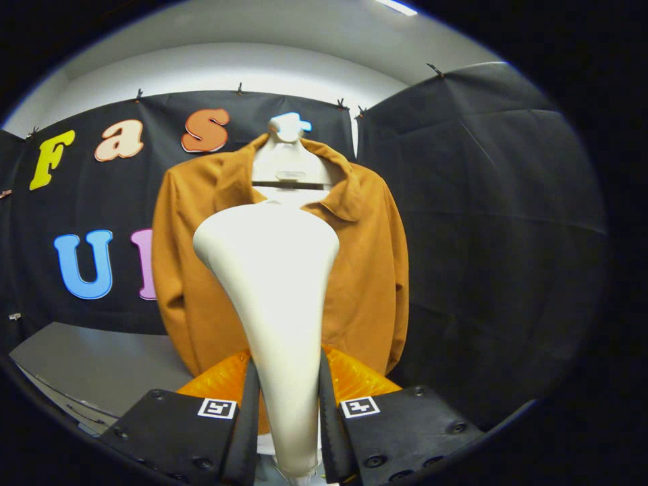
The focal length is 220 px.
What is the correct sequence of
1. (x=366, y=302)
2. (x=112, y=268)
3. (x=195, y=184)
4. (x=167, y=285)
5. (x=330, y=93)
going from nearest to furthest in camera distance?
(x=167, y=285), (x=195, y=184), (x=366, y=302), (x=112, y=268), (x=330, y=93)

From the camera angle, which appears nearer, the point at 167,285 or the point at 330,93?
the point at 167,285

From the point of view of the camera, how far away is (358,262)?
0.359 m

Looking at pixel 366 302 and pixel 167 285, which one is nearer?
pixel 167 285

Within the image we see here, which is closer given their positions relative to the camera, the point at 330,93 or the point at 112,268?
the point at 112,268

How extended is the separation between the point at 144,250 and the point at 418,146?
117.7 centimetres

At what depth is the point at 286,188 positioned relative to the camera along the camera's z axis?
1.071ft

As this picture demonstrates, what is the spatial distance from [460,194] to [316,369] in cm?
75.2

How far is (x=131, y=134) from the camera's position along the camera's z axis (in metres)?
0.537

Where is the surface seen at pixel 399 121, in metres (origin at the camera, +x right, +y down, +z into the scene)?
(0.381, -0.655, 0.852)

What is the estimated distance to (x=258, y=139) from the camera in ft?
1.070

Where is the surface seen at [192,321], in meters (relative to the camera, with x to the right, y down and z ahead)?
(-0.182, 0.128, 0.254)

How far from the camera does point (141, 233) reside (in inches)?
24.05

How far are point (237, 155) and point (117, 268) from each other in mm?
738

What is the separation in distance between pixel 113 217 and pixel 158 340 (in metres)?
0.610

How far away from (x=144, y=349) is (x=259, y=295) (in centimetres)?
41.2

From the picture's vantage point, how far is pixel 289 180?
32.2 cm

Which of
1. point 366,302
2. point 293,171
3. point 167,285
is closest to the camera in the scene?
point 167,285

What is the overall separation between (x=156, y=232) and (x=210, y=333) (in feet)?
0.623

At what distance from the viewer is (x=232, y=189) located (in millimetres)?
277

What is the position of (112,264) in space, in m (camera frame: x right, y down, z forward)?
(-0.782, 0.085, 0.538)

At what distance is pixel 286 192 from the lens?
0.323m

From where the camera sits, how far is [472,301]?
0.562m
